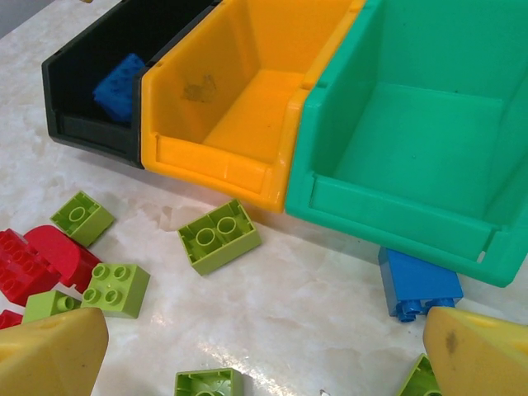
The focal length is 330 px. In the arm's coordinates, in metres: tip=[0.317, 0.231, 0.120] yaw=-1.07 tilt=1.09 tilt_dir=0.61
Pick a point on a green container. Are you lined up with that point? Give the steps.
Green container: at (411, 158)
Going straight down, the gripper lands at: (304, 377)
Error right in the picture ≈ 0.091 m
Error up in the picture ≈ 0.141 m
Picture right, in the arm's axes = (cos(yaw), sin(yaw)) = (cos(-1.07), sin(-1.07)) = (0.480, -0.877)
Picture up, in the arm's axes = (-sin(yaw), cos(yaw)) = (0.877, 0.480)
Move = error right × picture right + error up × picture up = 0.091 × (0.480, -0.877) + 0.141 × (0.877, 0.480) = (0.167, -0.012) m
Target = tip + move = (0.317, 0.231) + (0.167, -0.012) = (0.484, 0.219) m
Distance to move = √(0.167² + (-0.012)²) = 0.167 m
Lined up (within 0.02 m)? 0.167 ≥ 0.02, so no
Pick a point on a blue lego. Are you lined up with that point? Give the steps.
Blue lego: at (417, 285)
Going straight down, the gripper lands at: (304, 377)
Error right in the picture ≈ 0.063 m
Error up in the picture ≈ 0.036 m
Picture right, in the arm's axes = (cos(yaw), sin(yaw)) = (cos(-1.07), sin(-1.07)) = (0.480, -0.877)
Picture up, in the arm's axes = (-sin(yaw), cos(yaw)) = (0.877, 0.480)
Move = error right × picture right + error up × picture up = 0.063 × (0.480, -0.877) + 0.036 × (0.877, 0.480) = (0.062, -0.038) m
Target = tip + move = (0.317, 0.231) + (0.062, -0.038) = (0.379, 0.193) m
Distance to move = √(0.062² + (-0.038)²) = 0.073 m
Lined up (within 0.02 m)? 0.073 ≥ 0.02, so no
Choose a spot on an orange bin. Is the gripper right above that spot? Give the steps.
Orange bin: at (224, 95)
Going straight down, the gripper lands at: (304, 377)
Error right in the picture ≈ -0.052 m
Error up in the picture ≈ 0.227 m
Picture right, in the arm's axes = (cos(yaw), sin(yaw)) = (cos(-1.07), sin(-1.07)) = (0.480, -0.877)
Picture up, in the arm's axes = (-sin(yaw), cos(yaw)) = (0.877, 0.480)
Move = error right × picture right + error up × picture up = -0.052 × (0.480, -0.877) + 0.227 × (0.877, 0.480) = (0.174, 0.155) m
Target = tip + move = (0.317, 0.231) + (0.174, 0.155) = (0.491, 0.386) m
Distance to move = √(0.174² + 0.155²) = 0.233 m
Lined up (within 0.02 m)? 0.233 ≥ 0.02, so no
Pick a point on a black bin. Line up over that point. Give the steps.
Black bin: at (143, 28)
Going straight down, the gripper lands at: (304, 377)
Error right in the picture ≈ -0.138 m
Error up in the picture ≈ 0.324 m
Picture right, in the arm's axes = (cos(yaw), sin(yaw)) = (cos(-1.07), sin(-1.07)) = (0.480, -0.877)
Picture up, in the arm's axes = (-sin(yaw), cos(yaw)) = (0.877, 0.480)
Move = error right × picture right + error up × picture up = -0.138 × (0.480, -0.877) + 0.324 × (0.877, 0.480) = (0.218, 0.277) m
Target = tip + move = (0.317, 0.231) + (0.218, 0.277) = (0.535, 0.508) m
Distance to move = √(0.218² + 0.277²) = 0.352 m
Already lined up (within 0.02 m)? 0.352 ≥ 0.02, so no
